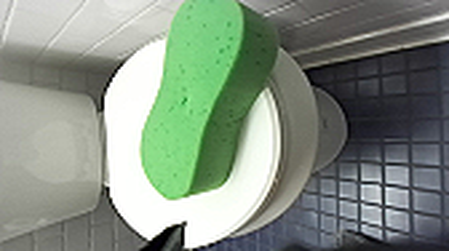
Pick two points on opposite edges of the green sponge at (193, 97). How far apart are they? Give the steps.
True size ≈ 10.4 cm
Endpoints: (162, 89), (247, 112)
Apparent size = √((247 - 162)² + (112 - 89)²) = 88 px
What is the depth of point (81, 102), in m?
0.63
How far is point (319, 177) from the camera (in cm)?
67.2
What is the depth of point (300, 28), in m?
0.45
